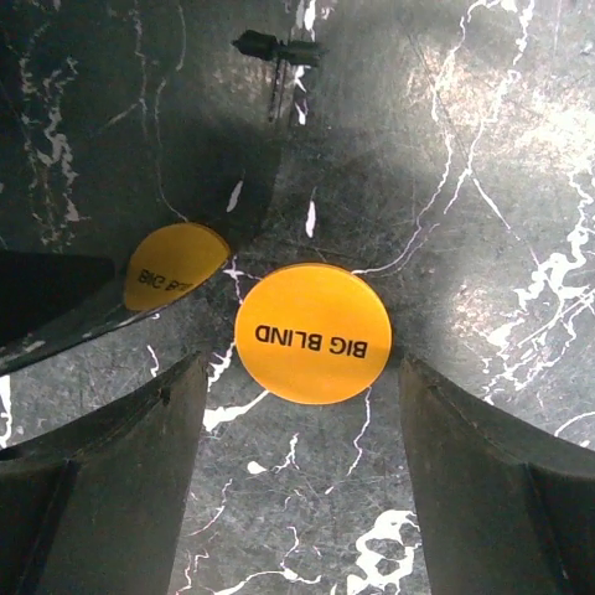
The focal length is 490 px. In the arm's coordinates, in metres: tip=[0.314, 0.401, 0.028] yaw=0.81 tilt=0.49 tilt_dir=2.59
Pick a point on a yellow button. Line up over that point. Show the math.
Yellow button: at (314, 335)
Going straight down, the gripper lands at: (302, 360)
Error right in the picture ≈ 0.004 m
Error up in the picture ≈ 0.009 m
Picture right, in the arm's axes = (cos(yaw), sin(yaw)) = (cos(0.81), sin(0.81)) = (0.689, 0.724)
Picture up, in the arm's axes = (-sin(yaw), cos(yaw)) = (-0.724, 0.689)
Move = error right × picture right + error up × picture up = 0.004 × (0.689, 0.724) + 0.009 × (-0.724, 0.689) = (-0.004, 0.009) m
Goal = tip + move = (0.314, 0.401) + (-0.004, 0.009) = (0.310, 0.410) m
Length of the move = √((-0.004)² + 0.009²) = 0.010 m
Lined up before the move (within 0.02 m)? 0.010 < 0.02, so yes
